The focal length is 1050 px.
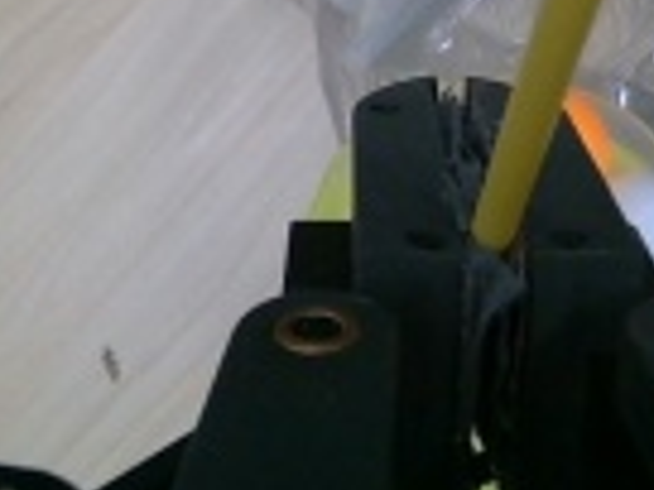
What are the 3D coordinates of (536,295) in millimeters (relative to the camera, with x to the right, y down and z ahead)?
(17, 4, 86)

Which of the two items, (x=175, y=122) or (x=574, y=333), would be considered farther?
(x=175, y=122)

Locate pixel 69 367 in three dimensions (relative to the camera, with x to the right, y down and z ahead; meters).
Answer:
(-0.110, 0.051, 0.462)

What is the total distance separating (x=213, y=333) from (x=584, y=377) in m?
0.370

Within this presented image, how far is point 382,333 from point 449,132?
0.052m

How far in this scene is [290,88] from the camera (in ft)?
1.459

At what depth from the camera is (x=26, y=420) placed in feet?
1.525

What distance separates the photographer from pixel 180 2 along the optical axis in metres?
0.457

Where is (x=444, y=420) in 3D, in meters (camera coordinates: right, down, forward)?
(0.010, 0.015, 0.091)

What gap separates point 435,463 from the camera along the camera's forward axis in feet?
0.300

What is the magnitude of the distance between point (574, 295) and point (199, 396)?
0.374 m

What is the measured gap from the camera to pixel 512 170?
90mm

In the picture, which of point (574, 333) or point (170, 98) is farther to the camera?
point (170, 98)

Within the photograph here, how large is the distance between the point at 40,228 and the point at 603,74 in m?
0.250

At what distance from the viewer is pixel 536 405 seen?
8.6 cm

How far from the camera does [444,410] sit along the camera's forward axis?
0.297ft

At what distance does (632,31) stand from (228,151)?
0.575 ft

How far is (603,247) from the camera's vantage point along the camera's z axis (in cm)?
8.9

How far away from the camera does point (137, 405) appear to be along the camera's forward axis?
45.4 cm

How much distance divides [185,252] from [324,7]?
0.121 metres
